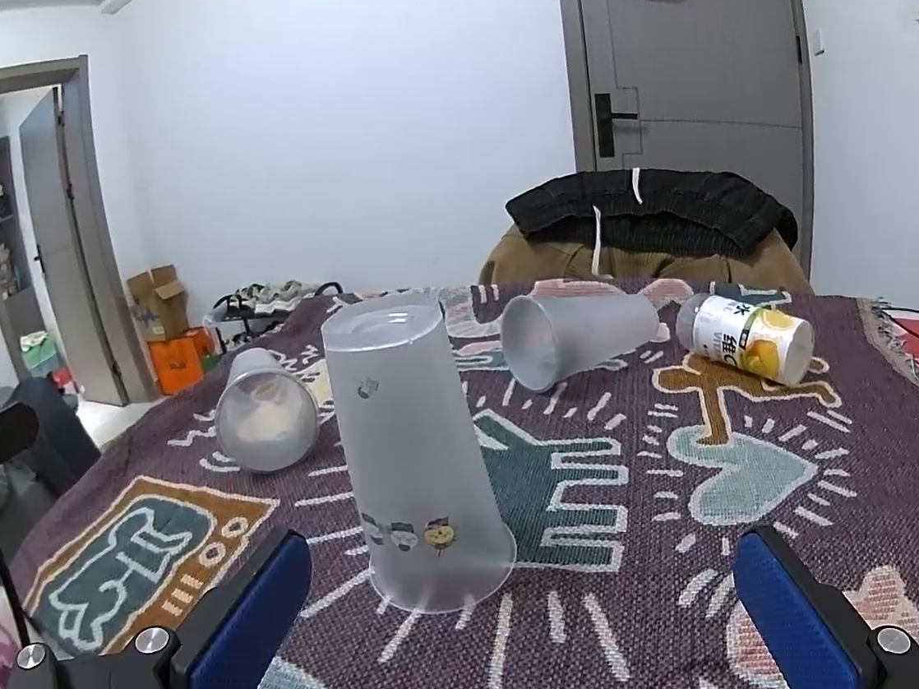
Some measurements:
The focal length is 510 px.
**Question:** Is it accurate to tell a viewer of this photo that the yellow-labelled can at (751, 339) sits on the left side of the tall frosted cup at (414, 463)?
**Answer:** no

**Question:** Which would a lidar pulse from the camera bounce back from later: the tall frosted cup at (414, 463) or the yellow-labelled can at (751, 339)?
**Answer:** the yellow-labelled can

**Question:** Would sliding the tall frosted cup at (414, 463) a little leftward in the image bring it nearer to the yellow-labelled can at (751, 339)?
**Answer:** no

